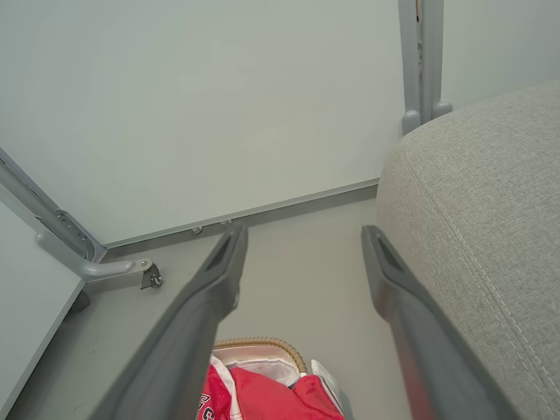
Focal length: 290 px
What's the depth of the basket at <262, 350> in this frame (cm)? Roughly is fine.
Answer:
43 cm
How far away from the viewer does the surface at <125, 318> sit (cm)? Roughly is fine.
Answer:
76 cm
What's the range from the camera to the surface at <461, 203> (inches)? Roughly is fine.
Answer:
10 in
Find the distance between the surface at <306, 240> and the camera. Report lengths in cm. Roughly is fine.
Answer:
75 cm
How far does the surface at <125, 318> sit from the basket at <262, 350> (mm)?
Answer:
510 mm
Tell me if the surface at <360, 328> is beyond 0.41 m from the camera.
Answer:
yes
